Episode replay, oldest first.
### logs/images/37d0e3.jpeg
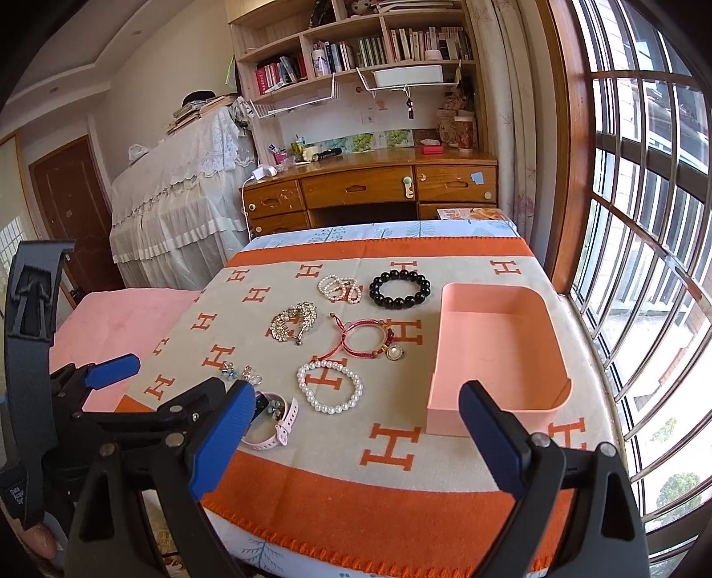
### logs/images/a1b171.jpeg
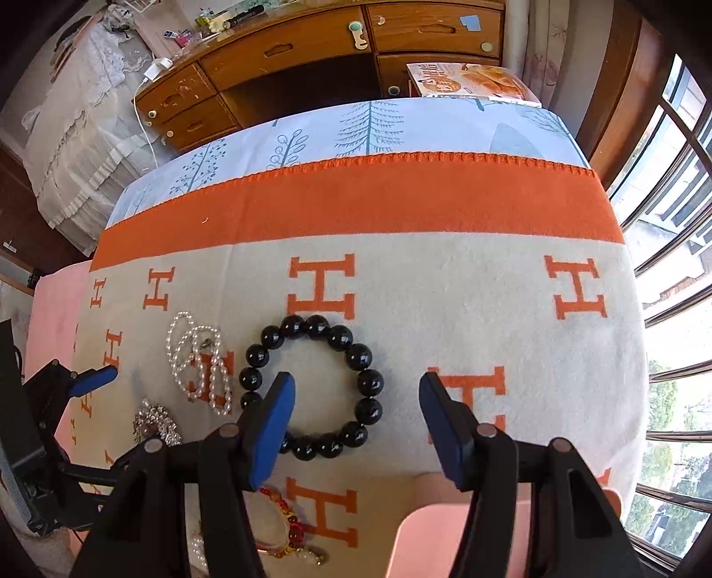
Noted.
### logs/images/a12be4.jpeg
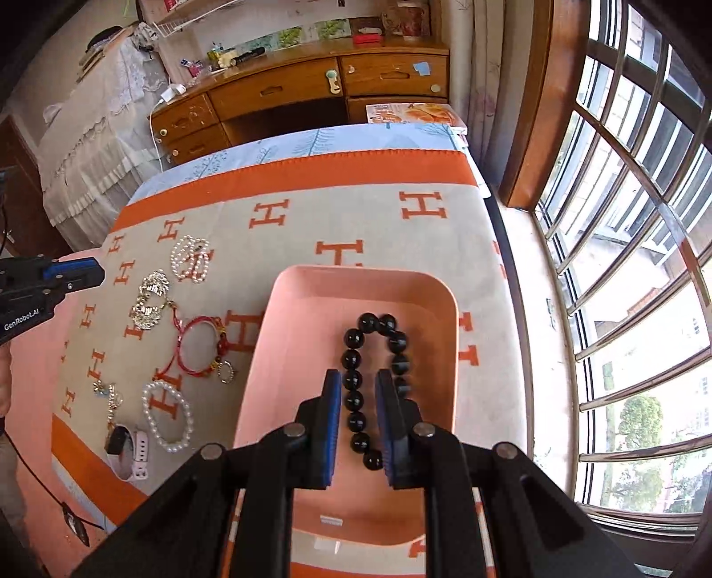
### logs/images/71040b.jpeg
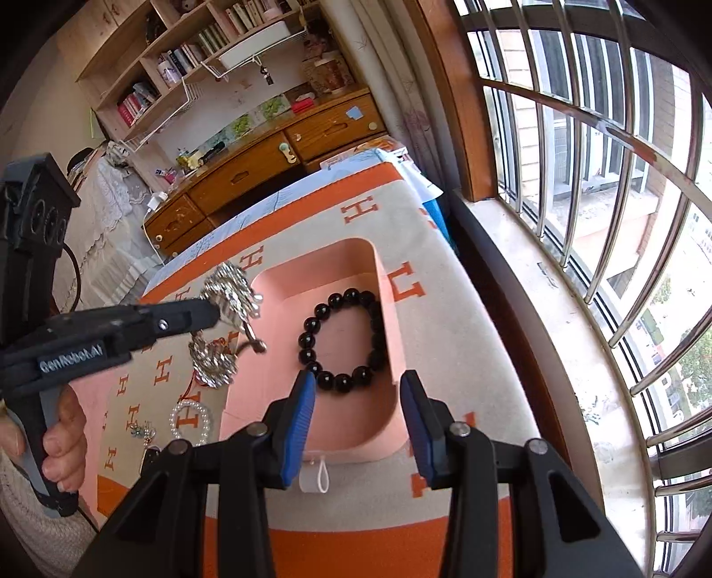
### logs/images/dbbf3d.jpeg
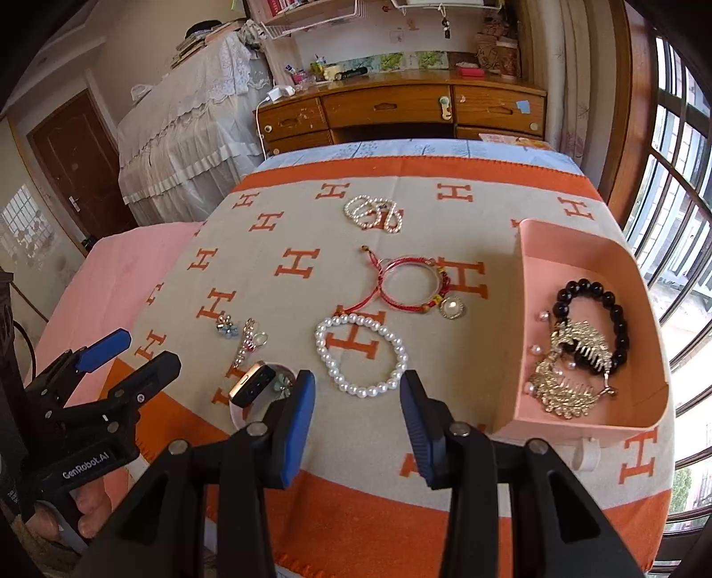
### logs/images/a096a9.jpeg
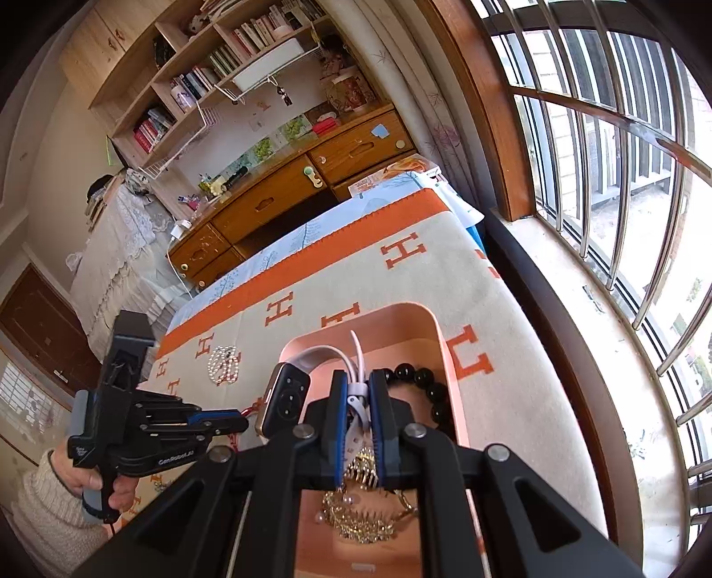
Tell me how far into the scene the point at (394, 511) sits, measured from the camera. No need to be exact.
Maybe 0.13 meters.
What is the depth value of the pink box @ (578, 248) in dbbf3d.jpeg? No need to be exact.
Around 0.19 meters.
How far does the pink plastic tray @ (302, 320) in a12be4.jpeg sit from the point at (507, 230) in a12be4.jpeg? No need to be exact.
About 0.70 meters.
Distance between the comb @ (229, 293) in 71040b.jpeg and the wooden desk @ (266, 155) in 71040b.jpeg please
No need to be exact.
roughly 0.96 meters
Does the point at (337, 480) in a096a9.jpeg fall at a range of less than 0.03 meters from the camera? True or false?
false
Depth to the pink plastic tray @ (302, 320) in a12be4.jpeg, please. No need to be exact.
Its depth is about 0.22 meters.
